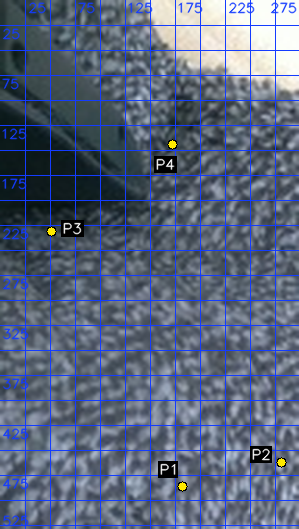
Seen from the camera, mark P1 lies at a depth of 7.1 cm.
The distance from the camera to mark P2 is 7.8 cm.
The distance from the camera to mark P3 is 8.8 cm.
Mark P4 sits 9.8 cm from the camera.
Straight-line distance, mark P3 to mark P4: 2.3 cm.
